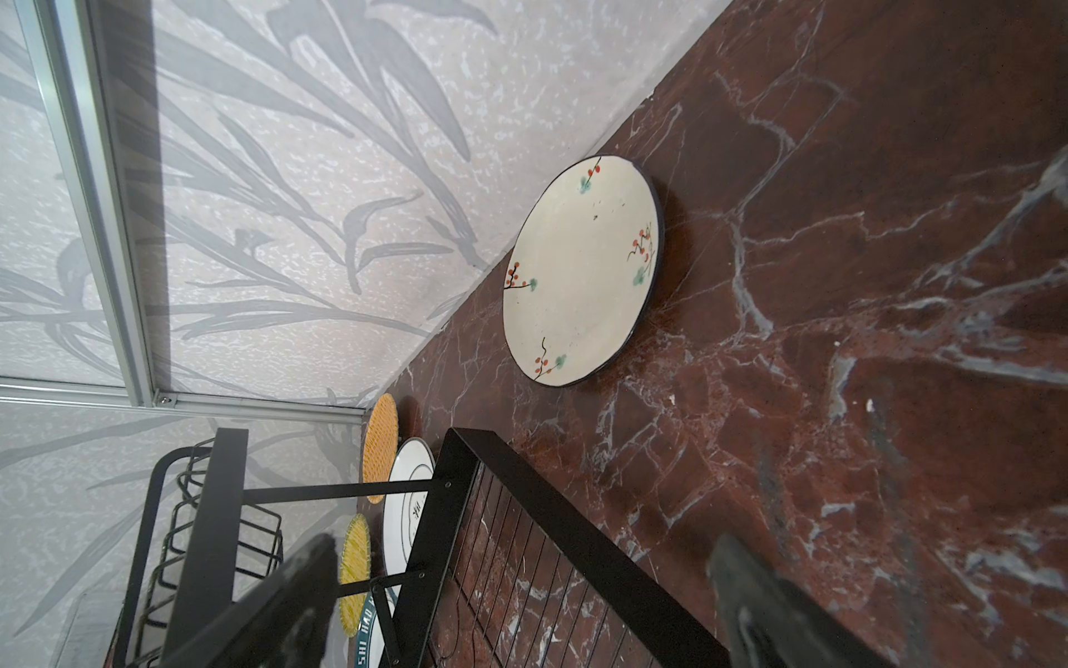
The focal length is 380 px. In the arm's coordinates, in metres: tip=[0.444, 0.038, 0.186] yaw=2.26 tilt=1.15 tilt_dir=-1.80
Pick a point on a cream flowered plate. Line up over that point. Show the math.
Cream flowered plate: pixel (584, 263)
Where the gripper would land: (801, 519)
Gap right in the image ≈ -0.127 m
Gap up in the image ≈ 0.194 m
Image right, in the arm's axes = (cos(yaw), sin(yaw)) = (cos(2.26), sin(2.26)) = (-0.636, 0.772)
Image up, in the arm's axes = (-sin(yaw), cos(yaw)) = (-0.772, -0.636)
Move = gap right × image right + gap up × image up = -0.127 × (-0.636, 0.772) + 0.194 × (-0.772, -0.636) = (-0.069, -0.221) m
Goal = tip + move = (0.444, 0.038) + (-0.069, -0.221) = (0.375, -0.183) m
Length of the move = √((-0.069)² + (-0.221)²) = 0.232 m
Already lined up (within 0.02 m)? 0.232 ≥ 0.02, so no
